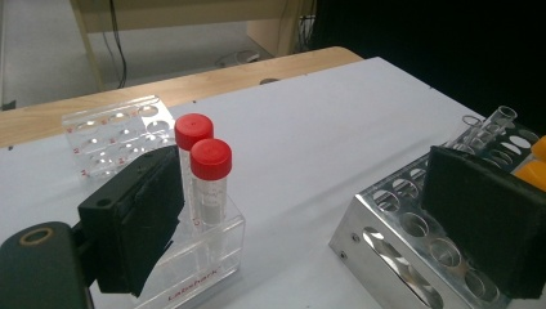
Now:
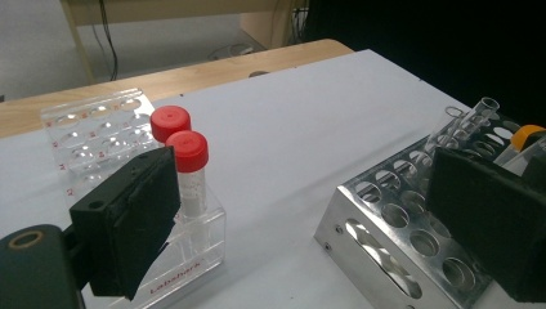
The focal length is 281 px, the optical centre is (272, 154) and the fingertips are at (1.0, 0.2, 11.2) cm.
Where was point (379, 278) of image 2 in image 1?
[397, 288]
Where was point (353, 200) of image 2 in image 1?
[371, 208]
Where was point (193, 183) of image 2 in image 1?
[214, 190]
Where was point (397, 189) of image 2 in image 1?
[414, 198]
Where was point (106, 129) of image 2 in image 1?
[124, 135]
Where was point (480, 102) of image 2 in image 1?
[497, 111]
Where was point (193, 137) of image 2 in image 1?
[217, 145]
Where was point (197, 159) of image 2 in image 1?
[221, 167]
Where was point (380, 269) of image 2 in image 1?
[399, 279]
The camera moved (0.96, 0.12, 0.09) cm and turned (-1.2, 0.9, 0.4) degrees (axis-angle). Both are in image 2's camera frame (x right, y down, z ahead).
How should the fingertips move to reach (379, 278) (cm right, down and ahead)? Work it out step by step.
Same point in image 1: (397, 288)
Lens distortion: small, but there's too little parallax to triangulate reliably
Depth ≈ 19.8 cm
Right of the camera = (x − centre x) × depth ÷ focal length = (379 − 272) × 19.8 ÷ 281 = 7.5 cm
Down from the camera = (y − centre y) × depth ÷ focal length = (278 − 154) × 19.8 ÷ 281 = 8.7 cm
From the fingertips = (right, down, depth) − fingertips = (7.5, 8.7, 19.8) − (1.0, 0.2, 11.2) = (6.5, 8.5, 8.6) cm
Would the fingertips close on that exact spot? no
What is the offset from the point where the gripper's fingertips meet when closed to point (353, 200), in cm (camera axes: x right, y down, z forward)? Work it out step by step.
Same point in image 1: (371, 208)
Lens distortion: small
With the camera's turn undone = (371, 208) rotated by (1.2, -0.9, -0.4) degrees = (366, 201)
Disparity in x = 366 − 353 = 13 px
Pixels from centre = 366 − 272 = 94 px
Depth = (focal length × move right − pixels from centre × move ahead) ÷ disparity = (281 × 0.96 − 94 × 0.09) ÷ 13 = (269.76 − 8.46) ÷ 13 = 261.3 ÷ 13 = 20.1 cm
Right of the camera = (x − centre x) × depth ÷ focal length = (353 − 272) × 20.1 ÷ 281 = 5.8 cm
Down from the camera = (y − centre y) × depth ÷ focal length = (200 − 154) × 20.1 ÷ 281 = 3.3 cm
From the fingertips = (right, down, depth) − fingertips = (5.8, 3.3, 20.1) − (1.0, 0.2, 11.2) = (4.8, 3.1, 8.9) cm
Would the fingertips close on that exact spot? no
